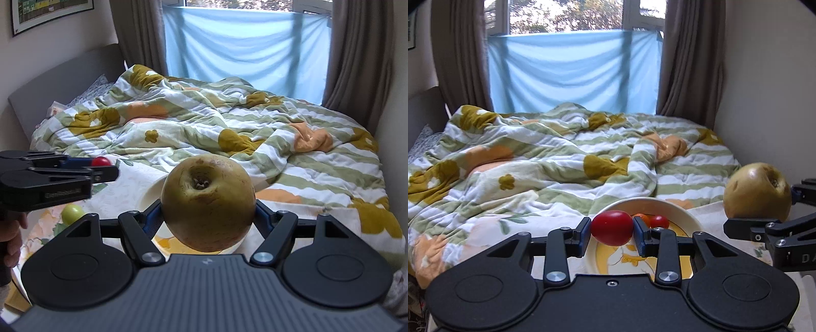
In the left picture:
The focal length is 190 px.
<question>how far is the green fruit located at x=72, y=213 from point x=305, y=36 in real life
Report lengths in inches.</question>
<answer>58.9</answer>
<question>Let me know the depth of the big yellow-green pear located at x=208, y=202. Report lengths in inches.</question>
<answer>3.8</answer>
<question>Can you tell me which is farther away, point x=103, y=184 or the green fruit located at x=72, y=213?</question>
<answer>point x=103, y=184</answer>
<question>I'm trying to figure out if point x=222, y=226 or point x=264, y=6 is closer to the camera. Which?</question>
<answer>point x=222, y=226</answer>
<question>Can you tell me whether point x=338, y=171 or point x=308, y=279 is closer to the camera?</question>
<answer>point x=308, y=279</answer>
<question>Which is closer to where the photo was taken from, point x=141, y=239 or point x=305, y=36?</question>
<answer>point x=141, y=239</answer>
